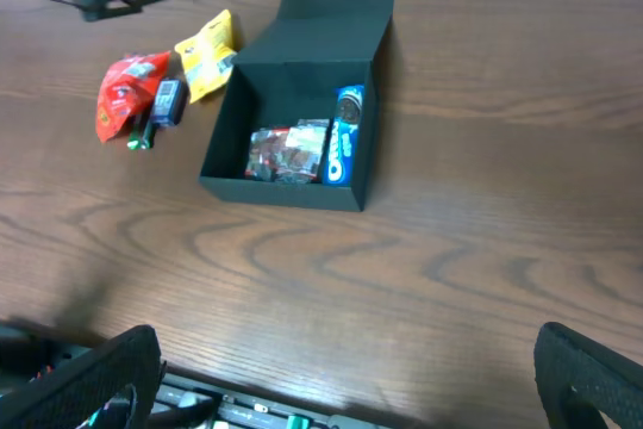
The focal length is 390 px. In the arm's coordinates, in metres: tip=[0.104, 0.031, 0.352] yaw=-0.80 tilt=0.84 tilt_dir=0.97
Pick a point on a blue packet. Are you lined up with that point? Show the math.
Blue packet: pixel (343, 137)
Going straight down, the gripper lands at: (412, 368)
Offset right in the image ≈ -0.068 m
Offset up in the image ≈ 0.273 m
Image right, in the arm's axes = (cos(yaw), sin(yaw)) = (cos(-0.80), sin(-0.80)) = (0.697, -0.717)
Image up, in the arm's axes = (-sin(yaw), cos(yaw)) = (0.717, 0.697)
Move = offset right · image right + offset up · image up = -0.068 · (0.697, -0.717) + 0.273 · (0.717, 0.697) = (0.148, 0.239) m
New position = tip + move = (0.104, 0.031) + (0.148, 0.239) = (0.252, 0.270) m
Distance to move = √(0.148² + 0.239²) = 0.281 m
Lined up (within 0.02 m)? 0.281 ≥ 0.02, so no
